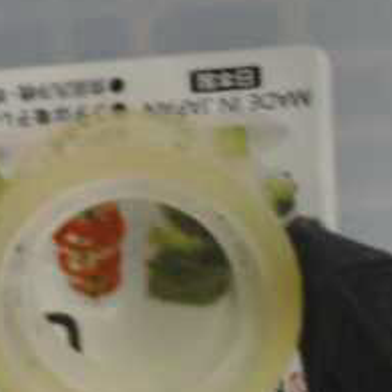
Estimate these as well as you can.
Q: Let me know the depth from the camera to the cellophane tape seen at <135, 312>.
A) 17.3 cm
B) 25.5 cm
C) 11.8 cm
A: A
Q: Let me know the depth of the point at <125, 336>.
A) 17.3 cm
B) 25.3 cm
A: A
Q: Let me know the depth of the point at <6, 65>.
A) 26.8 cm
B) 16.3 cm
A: B
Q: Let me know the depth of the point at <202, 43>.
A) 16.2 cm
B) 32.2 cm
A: A
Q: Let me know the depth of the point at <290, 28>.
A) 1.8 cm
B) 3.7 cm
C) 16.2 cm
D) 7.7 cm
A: C
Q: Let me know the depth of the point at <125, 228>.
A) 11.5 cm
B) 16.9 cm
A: B
